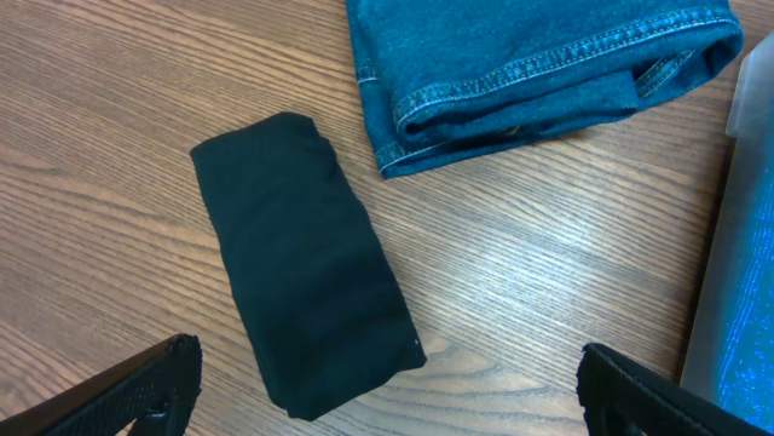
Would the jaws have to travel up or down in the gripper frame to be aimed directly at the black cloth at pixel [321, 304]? In the tool frame, pointing straight at the black cloth at pixel [321, 304] requires the gripper to move down.
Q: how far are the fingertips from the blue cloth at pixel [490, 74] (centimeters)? The fingertips are 17.5 centimeters from the blue cloth at pixel [490, 74].
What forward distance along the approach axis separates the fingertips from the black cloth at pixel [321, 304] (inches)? About 4.7 inches, forward only.
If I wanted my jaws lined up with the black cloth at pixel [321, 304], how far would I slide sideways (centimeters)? Close to 4.0 centimeters to the left.
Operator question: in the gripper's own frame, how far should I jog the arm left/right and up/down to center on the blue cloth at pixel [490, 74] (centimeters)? Aligning the claw with the blue cloth at pixel [490, 74] in the tool frame takes 5.7 centimeters to the right and 4.8 centimeters up.
